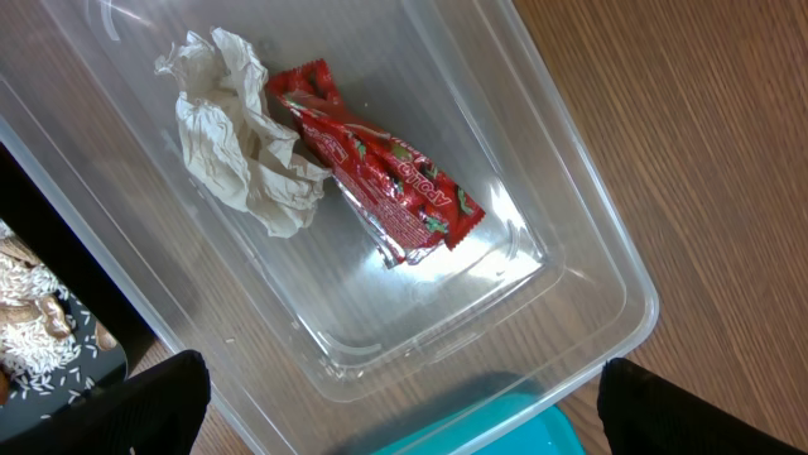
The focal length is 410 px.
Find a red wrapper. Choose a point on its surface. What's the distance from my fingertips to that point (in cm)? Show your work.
Where the fingertips would meet: at (401, 374), depth: about 9.5 cm
Red wrapper: at (419, 214), depth: about 22.5 cm
Forward = object depth - fingertip depth = 22.5 - 9.5 = 13.0 cm
Right of the fingertips: about 0.8 cm
Down from the fingertips: about -4.2 cm
Distance = sqrt(forward^2 + right^2 + down^2) = sqrt(13.0^2 + 0.8^2 + (-4.2)^2) = 13.7 cm
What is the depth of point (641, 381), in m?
0.081
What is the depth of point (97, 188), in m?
0.258
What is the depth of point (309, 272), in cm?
27.5
